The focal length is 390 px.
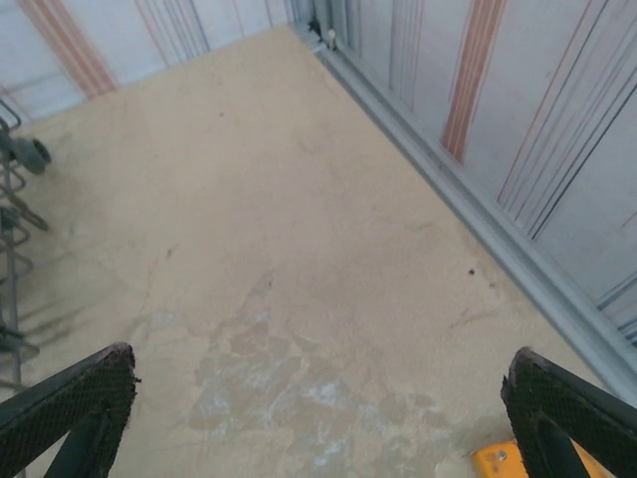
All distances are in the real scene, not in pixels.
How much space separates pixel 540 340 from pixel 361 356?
0.385 feet

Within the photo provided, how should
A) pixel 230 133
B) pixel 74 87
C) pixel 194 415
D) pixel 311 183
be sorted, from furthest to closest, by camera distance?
1. pixel 74 87
2. pixel 230 133
3. pixel 311 183
4. pixel 194 415

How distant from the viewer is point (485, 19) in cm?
28.3

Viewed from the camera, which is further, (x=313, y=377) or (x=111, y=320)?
(x=111, y=320)

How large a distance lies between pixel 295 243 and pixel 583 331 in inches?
8.70

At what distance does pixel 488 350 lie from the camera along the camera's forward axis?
10.02 inches

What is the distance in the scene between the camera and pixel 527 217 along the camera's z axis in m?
0.329

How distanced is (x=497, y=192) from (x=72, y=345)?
371 millimetres

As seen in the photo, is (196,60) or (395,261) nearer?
(395,261)

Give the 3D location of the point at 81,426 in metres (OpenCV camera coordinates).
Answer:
(-0.050, 0.040, 0.082)

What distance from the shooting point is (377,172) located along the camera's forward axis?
1.121ft

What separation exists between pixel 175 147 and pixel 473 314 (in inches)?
12.16

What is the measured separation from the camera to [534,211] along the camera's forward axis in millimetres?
319

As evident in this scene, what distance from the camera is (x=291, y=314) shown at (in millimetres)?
283

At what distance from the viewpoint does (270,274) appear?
0.302 metres

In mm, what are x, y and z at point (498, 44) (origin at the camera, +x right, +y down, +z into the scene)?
(132, -140, 283)

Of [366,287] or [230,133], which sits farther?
[230,133]

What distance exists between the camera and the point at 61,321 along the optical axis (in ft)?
0.988

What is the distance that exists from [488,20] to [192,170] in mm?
273

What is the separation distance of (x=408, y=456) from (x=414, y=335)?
0.073m

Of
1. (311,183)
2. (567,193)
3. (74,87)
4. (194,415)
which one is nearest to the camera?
(194,415)

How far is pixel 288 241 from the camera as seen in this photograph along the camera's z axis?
315 millimetres

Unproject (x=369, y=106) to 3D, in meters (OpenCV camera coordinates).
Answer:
(0.058, -0.142, 0.426)
